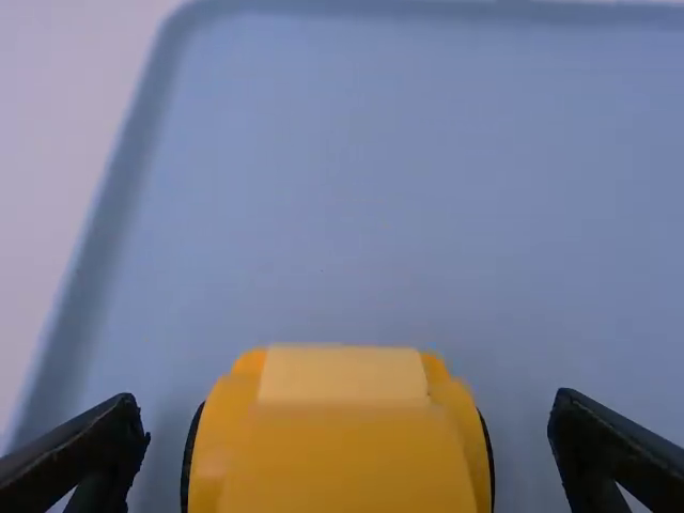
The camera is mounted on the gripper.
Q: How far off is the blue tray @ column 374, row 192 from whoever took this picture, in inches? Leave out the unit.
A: 5.9
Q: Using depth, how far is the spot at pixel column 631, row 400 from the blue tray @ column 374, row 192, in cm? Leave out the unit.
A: 10.0
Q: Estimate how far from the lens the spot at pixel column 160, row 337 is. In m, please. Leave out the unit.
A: 0.123
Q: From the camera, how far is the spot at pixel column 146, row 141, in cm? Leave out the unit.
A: 16.0
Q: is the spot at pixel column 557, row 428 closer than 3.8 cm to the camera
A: No
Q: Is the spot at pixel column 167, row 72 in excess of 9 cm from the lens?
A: Yes
